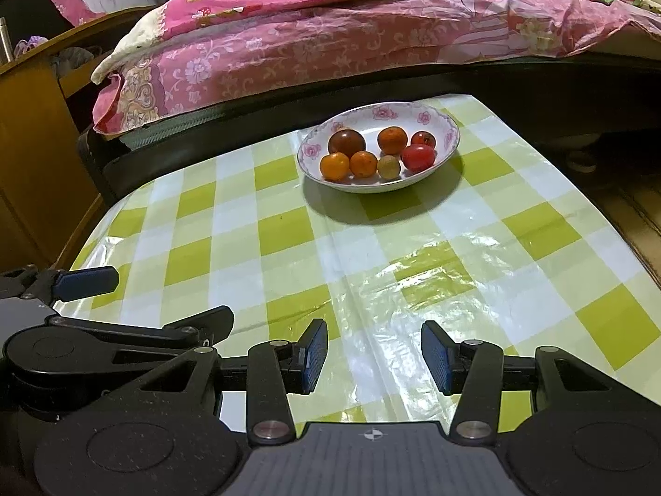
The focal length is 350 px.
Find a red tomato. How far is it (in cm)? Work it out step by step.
Pixel: (418, 158)
Endpoints: (403, 162), (434, 152)
Apparent span = sqrt((434 - 403)**2 + (162 - 152)**2) = 33 px
Physical span ~ 3.4 cm
Depth = focal length * physical span / apparent span = 350 * 3.4 / 33 = 36.1 cm
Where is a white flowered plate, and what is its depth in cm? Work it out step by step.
Pixel: (413, 117)
Endpoints: (298, 162), (459, 133)
Apparent span = sqrt((459 - 298)**2 + (162 - 133)**2) = 164 px
Physical span ~ 17.8 cm
Depth = focal length * physical span / apparent span = 350 * 17.8 / 164 = 38.0 cm
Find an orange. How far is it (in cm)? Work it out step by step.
Pixel: (335, 166)
Endpoints: (319, 166), (349, 166)
Apparent span = 349 - 319 = 30 px
Physical span ~ 3.1 cm
Depth = focal length * physical span / apparent span = 350 * 3.1 / 30 = 36.2 cm
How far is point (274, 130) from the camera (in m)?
0.466
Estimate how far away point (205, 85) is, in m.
0.408
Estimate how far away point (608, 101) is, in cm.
53.2
